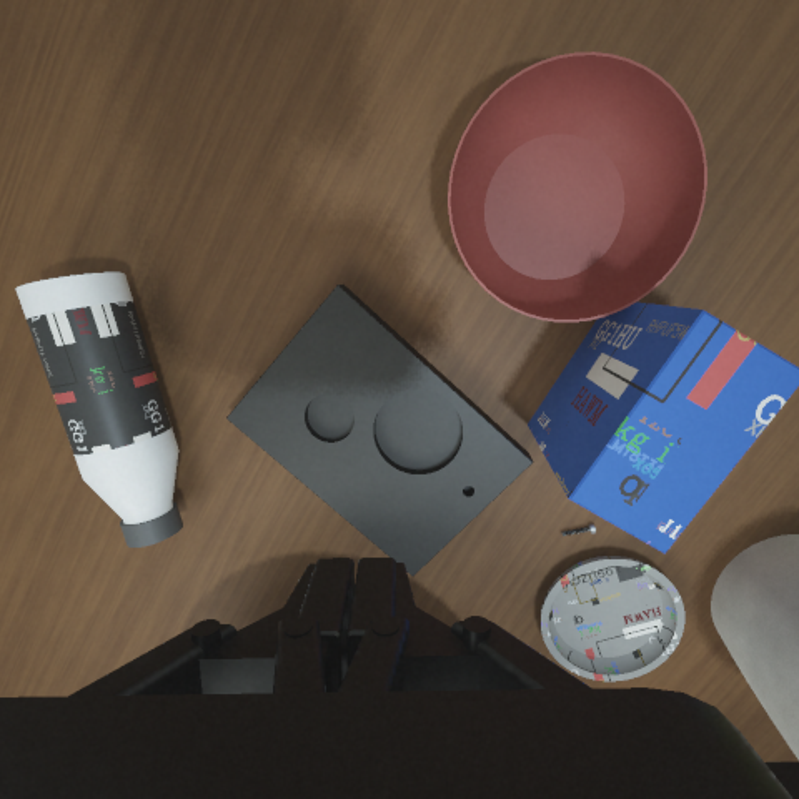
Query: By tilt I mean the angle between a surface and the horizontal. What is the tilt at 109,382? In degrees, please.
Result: 40 degrees
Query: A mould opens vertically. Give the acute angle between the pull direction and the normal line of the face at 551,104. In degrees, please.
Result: 58 degrees
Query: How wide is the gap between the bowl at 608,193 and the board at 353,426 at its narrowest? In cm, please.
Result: 5.0 centimetres
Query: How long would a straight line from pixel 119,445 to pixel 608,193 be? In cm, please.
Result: 27.5 centimetres
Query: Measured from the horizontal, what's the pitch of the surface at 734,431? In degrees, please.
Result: 0 degrees
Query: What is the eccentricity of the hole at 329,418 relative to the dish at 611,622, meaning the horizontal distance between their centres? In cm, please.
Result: 20.1 centimetres
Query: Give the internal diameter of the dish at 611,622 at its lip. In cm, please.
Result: 7.3 centimetres
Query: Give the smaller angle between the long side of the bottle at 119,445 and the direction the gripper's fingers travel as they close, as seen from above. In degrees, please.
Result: 79 degrees
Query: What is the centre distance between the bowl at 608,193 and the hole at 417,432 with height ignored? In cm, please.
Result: 13.3 centimetres
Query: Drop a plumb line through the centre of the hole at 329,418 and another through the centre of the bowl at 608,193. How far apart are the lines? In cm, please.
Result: 15.8 centimetres
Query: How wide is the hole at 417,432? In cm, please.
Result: 4.9 centimetres
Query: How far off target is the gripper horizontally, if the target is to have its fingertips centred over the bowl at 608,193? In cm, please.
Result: 12.6 centimetres
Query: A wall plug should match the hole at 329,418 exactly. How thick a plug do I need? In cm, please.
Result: 2.8 centimetres
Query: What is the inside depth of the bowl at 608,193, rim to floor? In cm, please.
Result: 4.4 centimetres
